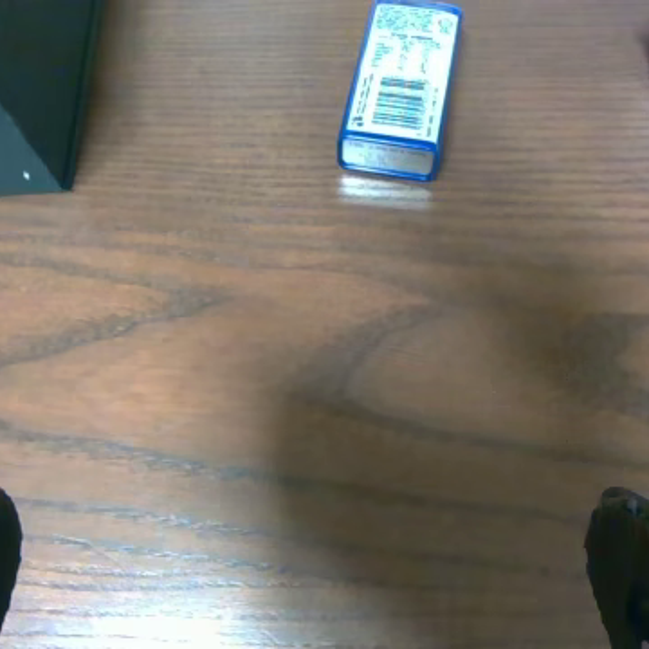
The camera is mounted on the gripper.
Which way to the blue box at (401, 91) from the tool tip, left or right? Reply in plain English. With respect to the fingers, the blue box at (401, 91) is located on the right.
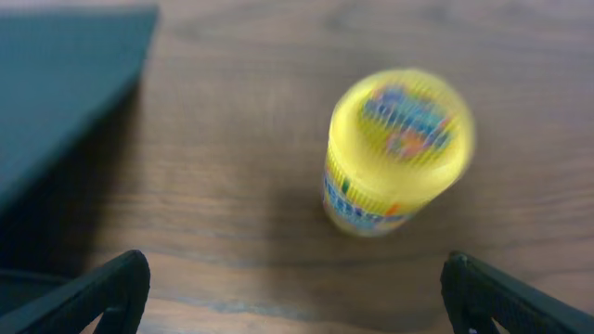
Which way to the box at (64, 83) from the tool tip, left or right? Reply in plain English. With respect to the fingers, the box at (64, 83) is located on the left.
